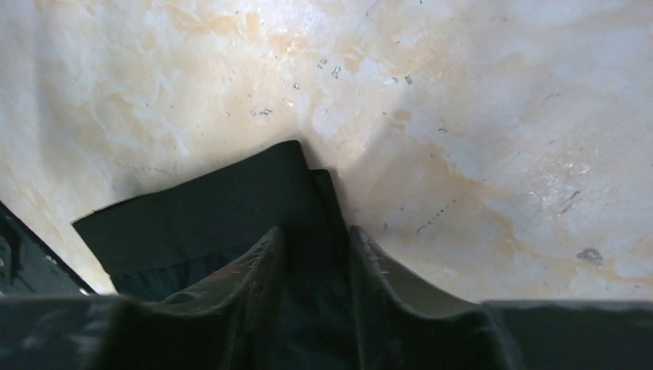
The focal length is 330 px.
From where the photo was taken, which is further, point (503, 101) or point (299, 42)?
point (299, 42)

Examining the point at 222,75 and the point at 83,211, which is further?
the point at 83,211

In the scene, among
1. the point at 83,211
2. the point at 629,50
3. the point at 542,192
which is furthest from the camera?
the point at 83,211

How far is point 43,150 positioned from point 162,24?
6.20 inches

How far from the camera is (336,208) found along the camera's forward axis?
5.78 inches

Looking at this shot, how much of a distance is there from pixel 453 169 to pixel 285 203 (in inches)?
2.80

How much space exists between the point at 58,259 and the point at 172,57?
235 mm

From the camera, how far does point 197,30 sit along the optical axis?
0.151 m

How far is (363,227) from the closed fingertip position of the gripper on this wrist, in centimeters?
2.0

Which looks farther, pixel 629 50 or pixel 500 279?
pixel 500 279

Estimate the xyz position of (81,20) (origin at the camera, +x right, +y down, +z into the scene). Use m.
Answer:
(-0.134, -0.091, 0.179)

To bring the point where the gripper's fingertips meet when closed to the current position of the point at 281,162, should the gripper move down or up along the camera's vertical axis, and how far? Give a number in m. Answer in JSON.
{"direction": "up", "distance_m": 0.031}

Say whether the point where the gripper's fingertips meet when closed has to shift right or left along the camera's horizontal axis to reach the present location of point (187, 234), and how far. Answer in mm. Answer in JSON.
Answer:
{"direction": "left", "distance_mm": 69}

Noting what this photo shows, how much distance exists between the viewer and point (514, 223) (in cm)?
12.2

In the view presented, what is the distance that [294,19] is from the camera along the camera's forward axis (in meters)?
0.131

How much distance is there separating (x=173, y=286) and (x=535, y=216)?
18.4cm

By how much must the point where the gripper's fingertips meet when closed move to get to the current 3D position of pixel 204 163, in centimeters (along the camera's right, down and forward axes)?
(-6.1, -3.3, 2.7)

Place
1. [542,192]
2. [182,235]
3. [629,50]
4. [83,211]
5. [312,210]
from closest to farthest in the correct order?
[629,50]
[542,192]
[312,210]
[182,235]
[83,211]

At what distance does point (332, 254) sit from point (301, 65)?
3.22 inches

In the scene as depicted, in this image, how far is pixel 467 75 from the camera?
0.370 feet

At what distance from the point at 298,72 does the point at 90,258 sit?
0.239 meters

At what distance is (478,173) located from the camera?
12.1 cm

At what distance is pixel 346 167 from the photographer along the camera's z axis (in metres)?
0.143

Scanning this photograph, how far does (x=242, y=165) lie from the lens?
15.3cm

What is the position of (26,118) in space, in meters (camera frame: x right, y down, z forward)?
(-0.212, -0.049, 0.232)

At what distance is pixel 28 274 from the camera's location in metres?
0.311

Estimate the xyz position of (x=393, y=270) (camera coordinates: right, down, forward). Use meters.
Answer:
(0.019, 0.023, 0.094)
